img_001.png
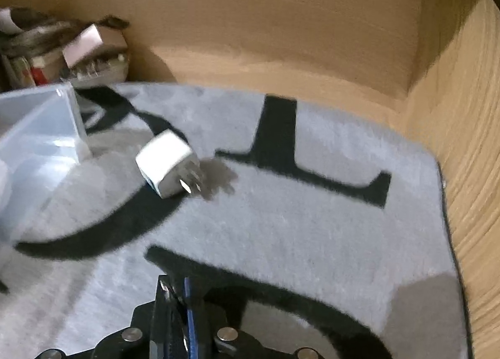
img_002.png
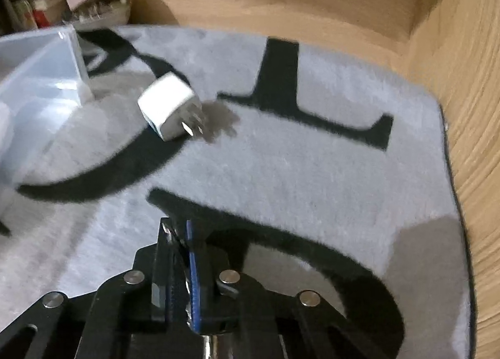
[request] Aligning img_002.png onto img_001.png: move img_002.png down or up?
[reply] Down
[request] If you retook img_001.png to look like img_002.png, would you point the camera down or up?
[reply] Down
